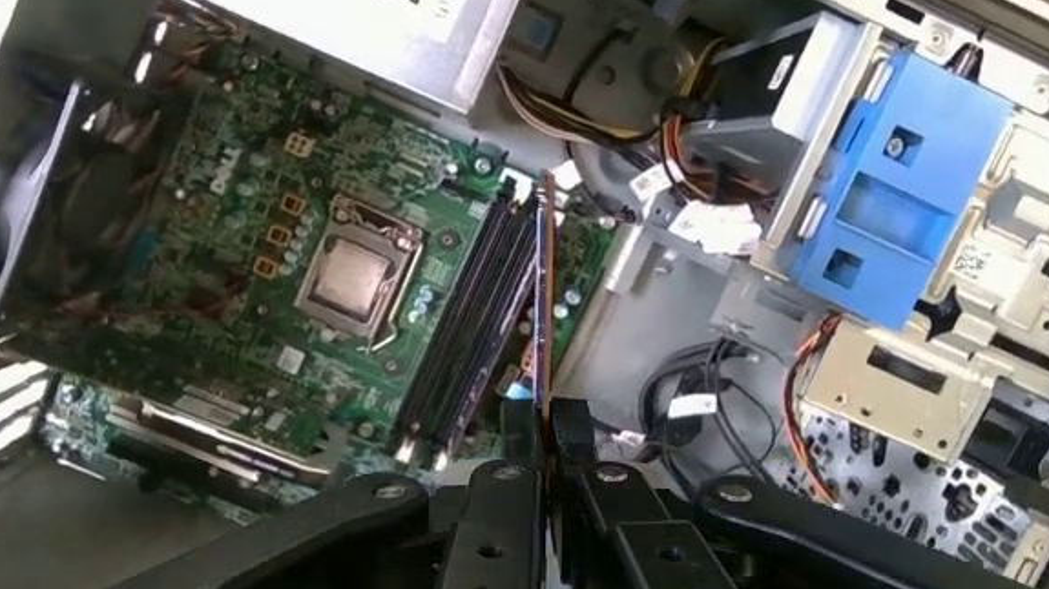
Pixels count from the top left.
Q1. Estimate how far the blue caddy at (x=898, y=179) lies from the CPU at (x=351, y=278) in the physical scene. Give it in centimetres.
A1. Around 25.7 cm

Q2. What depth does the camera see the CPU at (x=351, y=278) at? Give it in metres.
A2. Around 0.380 m

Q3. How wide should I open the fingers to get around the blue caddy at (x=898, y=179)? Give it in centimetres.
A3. Around 4.6 cm

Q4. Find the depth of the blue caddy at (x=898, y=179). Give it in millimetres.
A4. Around 228 mm

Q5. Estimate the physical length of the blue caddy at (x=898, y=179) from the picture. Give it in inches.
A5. Around 3.2 in

